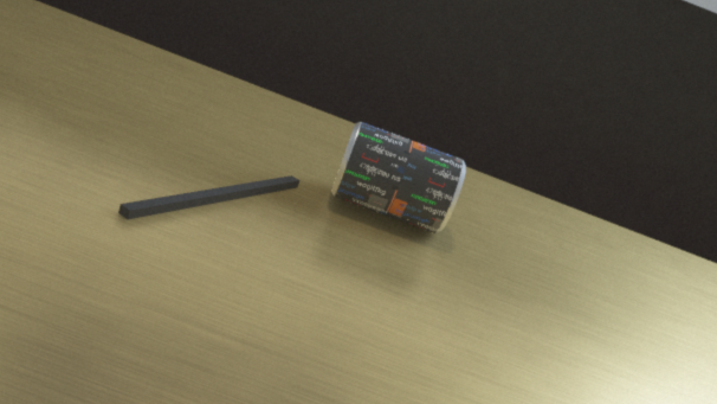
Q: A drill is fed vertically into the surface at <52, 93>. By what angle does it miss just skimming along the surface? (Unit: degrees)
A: 90
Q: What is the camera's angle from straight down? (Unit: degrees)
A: 71
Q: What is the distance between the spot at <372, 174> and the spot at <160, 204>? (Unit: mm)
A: 204
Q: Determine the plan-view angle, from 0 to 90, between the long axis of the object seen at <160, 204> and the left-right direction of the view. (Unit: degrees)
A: 57
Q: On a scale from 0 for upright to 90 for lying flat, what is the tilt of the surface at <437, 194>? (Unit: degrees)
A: 14
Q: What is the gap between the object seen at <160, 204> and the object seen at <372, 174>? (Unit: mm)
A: 30
